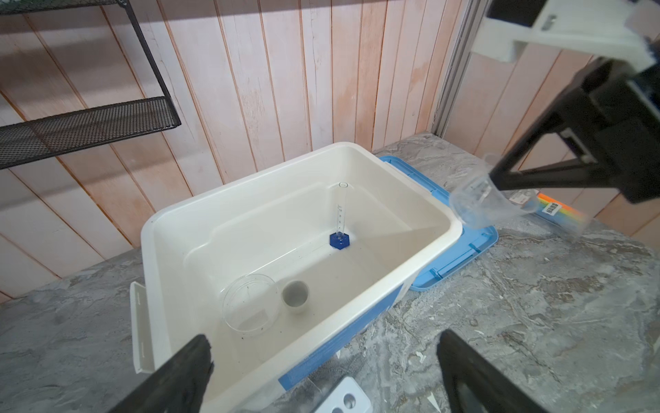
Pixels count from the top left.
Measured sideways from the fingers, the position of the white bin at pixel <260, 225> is 10.0 cm to the left.
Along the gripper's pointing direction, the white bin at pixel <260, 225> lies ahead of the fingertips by 27.2 cm.
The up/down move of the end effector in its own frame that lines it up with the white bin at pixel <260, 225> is 10.1 cm down.
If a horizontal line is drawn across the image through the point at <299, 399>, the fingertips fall above it.
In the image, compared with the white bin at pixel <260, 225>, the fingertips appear lower.
